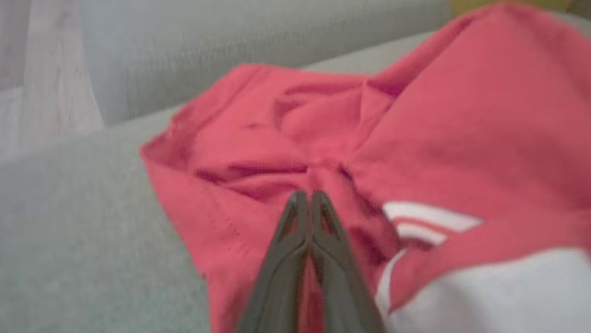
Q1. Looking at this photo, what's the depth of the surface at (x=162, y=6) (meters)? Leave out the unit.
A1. 0.326

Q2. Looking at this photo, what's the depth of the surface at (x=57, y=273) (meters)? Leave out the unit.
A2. 0.118

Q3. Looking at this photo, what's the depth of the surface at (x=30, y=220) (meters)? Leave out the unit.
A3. 0.135

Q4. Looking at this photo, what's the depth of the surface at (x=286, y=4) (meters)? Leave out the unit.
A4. 0.357

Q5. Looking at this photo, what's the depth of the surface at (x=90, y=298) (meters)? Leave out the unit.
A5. 0.112

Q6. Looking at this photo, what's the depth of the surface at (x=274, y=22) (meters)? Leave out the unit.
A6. 0.345

